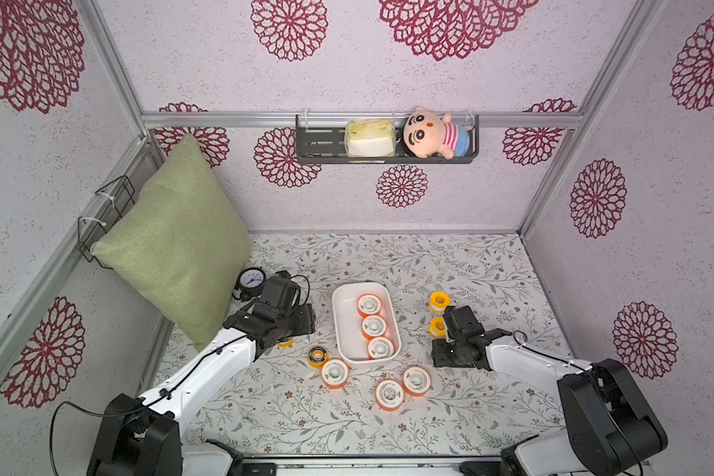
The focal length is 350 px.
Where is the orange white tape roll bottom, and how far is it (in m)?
(389, 394), 0.879 m
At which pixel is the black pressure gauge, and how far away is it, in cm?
(252, 281), 107.4 cm
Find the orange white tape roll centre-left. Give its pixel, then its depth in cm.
(335, 373), 91.0 cm
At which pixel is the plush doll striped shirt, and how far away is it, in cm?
(432, 135), 86.3 cm
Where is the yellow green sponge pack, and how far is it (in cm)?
(365, 138), 92.3 cm
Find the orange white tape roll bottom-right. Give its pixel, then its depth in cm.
(416, 379), 90.3 cm
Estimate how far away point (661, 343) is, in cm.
75.1
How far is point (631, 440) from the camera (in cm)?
44.0
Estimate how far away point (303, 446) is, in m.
0.807
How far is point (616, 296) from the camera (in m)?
0.880
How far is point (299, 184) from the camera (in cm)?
114.0
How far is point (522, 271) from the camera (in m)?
1.132
